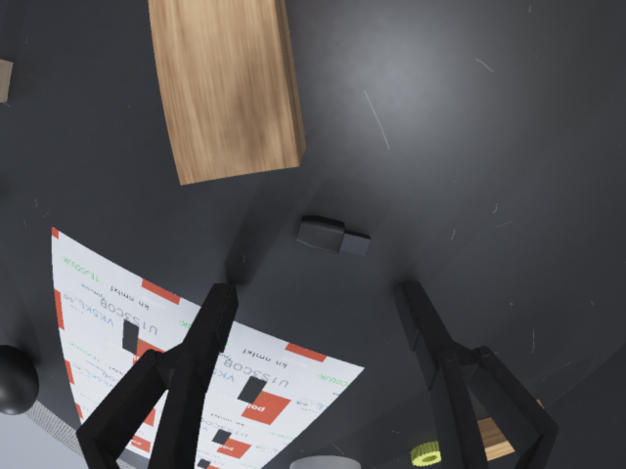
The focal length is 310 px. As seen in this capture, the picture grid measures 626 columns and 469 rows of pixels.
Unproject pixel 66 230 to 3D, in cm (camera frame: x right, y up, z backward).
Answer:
(-14.5, 0.3, -14.2)

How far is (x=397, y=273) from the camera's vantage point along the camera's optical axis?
0.474 feet

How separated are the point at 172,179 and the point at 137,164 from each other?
20mm

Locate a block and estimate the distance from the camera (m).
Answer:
(227,86), 0.078 m

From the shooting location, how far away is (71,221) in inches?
5.47

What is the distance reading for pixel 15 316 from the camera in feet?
0.597

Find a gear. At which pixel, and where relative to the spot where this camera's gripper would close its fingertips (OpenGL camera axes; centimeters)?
(425, 451), offset (9.7, -16.1, -6.5)

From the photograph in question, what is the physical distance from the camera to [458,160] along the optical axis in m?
0.120

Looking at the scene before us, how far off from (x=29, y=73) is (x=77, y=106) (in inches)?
1.89

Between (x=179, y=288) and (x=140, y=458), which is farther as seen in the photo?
(x=140, y=458)

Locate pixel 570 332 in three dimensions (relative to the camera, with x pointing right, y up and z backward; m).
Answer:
(0.189, -0.072, -0.164)

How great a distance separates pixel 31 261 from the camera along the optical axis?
15.3cm

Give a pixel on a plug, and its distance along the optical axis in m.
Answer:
(331, 235), 0.126 m

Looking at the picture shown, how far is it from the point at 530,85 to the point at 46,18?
24.2cm

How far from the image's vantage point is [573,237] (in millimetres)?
133

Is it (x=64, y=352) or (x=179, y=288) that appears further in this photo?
(x=64, y=352)

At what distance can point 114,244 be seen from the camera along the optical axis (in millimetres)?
144

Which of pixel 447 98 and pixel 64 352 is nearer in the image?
pixel 447 98

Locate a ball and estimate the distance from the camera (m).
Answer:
(17,381), 0.167 m

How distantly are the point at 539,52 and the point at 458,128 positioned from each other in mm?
59

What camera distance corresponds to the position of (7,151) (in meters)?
0.121
